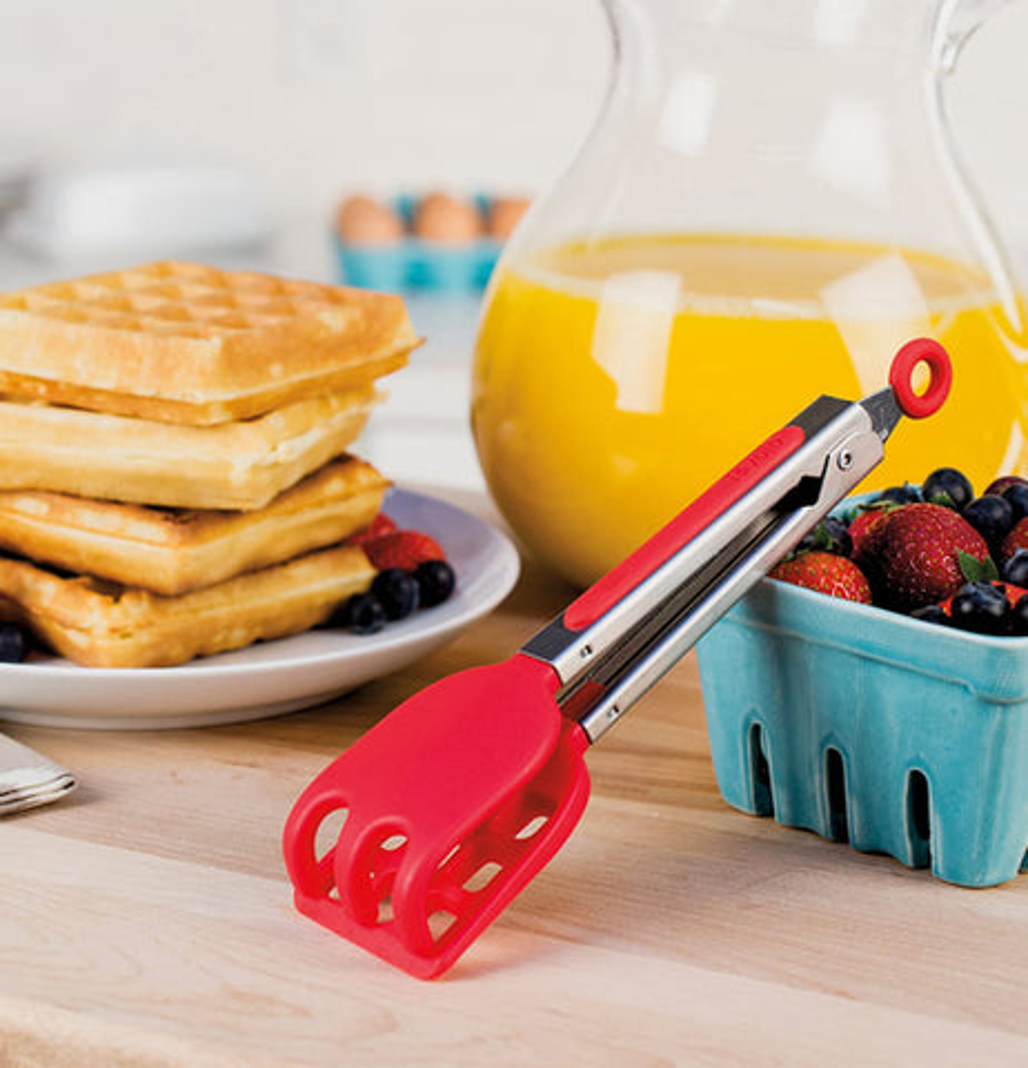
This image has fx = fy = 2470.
**Question:** The brown egg at x=446, y=219 is how far from the camera in cm? Tell me briefly.
**Answer:** The distance from the camera to the brown egg at x=446, y=219 is 171.2cm.

**Question:** The strawberry at x=924, y=557 is how far from the camera in cm? Tell me briefly.
**Answer:** The distance from the camera to the strawberry at x=924, y=557 is 60.1cm.

**Question:** The teal egg carton at x=419, y=259 is how far from the camera in cm? Tell me briefly.
**Answer:** The distance from the camera to the teal egg carton at x=419, y=259 is 172.1cm.

**Question:** Pixel x=535, y=746 is how far from the camera in cm? Tell me briefly.
**Answer:** The distance from the camera to pixel x=535, y=746 is 55.4cm.

**Question:** The red silicone tongs at x=559, y=699 is how far from the camera in cm? Tell me briefly.
**Answer:** The distance from the camera to the red silicone tongs at x=559, y=699 is 58.9cm.

